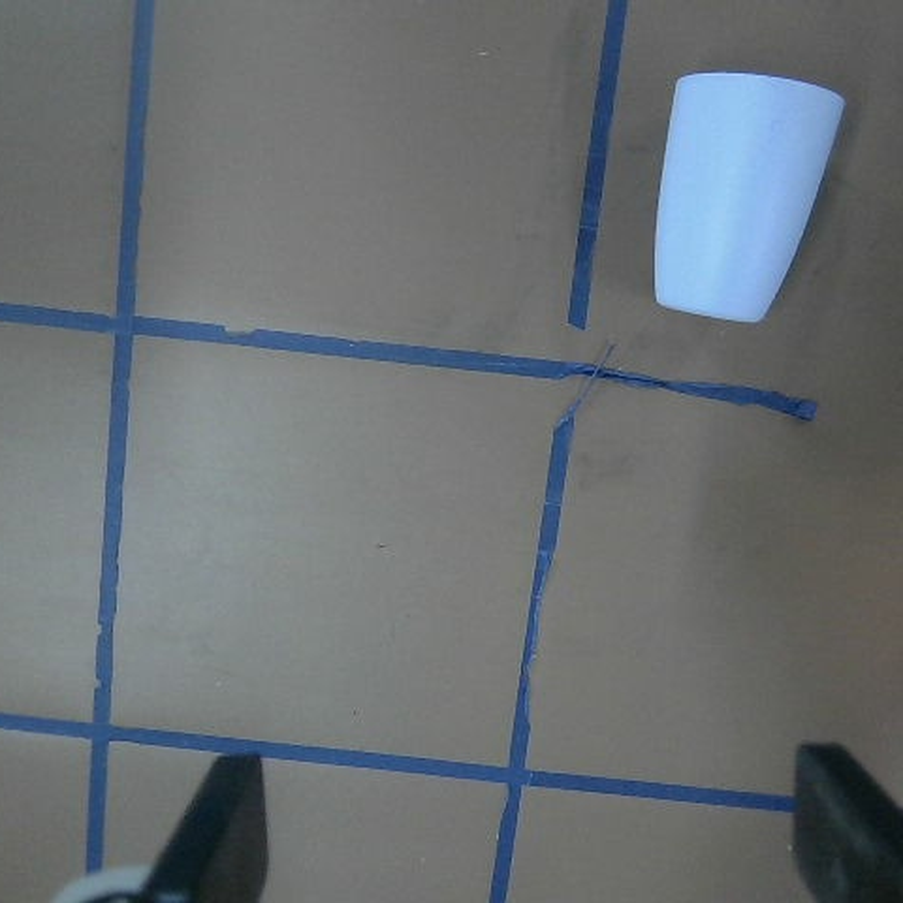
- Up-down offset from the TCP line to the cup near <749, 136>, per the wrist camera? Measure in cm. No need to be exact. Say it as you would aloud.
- Up: eighteen centimetres.
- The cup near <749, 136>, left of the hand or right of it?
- Right.
